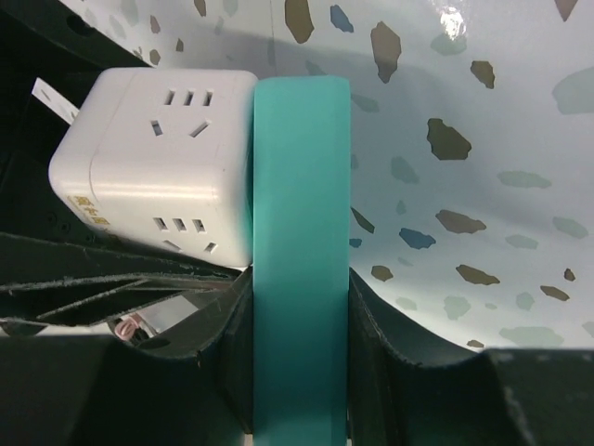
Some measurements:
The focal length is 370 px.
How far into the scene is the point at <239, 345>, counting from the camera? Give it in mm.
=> 99
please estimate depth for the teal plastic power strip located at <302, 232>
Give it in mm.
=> 112
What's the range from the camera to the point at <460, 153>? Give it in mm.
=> 139
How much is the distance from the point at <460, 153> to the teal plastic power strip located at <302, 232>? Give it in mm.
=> 72
